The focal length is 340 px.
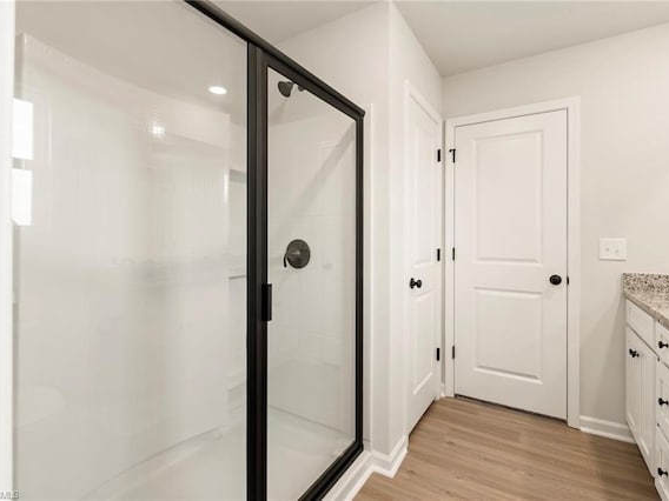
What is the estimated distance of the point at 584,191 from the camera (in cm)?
208

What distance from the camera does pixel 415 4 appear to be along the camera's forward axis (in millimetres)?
1781

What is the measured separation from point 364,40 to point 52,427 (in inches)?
84.4

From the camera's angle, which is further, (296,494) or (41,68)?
(296,494)

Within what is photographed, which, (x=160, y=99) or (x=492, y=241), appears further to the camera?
(x=492, y=241)

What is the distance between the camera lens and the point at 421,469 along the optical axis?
1769 millimetres

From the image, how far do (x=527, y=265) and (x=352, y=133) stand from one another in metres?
1.47

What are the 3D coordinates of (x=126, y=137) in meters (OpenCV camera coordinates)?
(-0.82, -0.45, 1.38)

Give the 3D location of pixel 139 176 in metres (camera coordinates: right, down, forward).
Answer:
(-0.78, -0.30, 1.40)

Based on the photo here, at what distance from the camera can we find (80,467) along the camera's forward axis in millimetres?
1294

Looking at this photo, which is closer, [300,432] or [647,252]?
[300,432]

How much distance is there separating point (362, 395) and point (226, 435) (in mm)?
694

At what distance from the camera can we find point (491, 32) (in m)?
2.00

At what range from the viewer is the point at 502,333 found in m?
2.35

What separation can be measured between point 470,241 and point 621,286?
0.90 m

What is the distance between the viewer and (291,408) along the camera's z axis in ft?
4.92

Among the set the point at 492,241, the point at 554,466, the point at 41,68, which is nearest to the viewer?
the point at 41,68

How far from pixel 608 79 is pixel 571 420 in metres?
2.12

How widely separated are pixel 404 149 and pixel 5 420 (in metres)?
1.80

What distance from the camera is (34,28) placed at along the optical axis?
3.61ft

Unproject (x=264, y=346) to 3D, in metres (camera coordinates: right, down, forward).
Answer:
(-0.25, 0.34, 1.23)

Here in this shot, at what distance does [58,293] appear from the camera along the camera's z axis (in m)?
1.20

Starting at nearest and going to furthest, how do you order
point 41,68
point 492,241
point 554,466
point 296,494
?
point 41,68, point 296,494, point 554,466, point 492,241
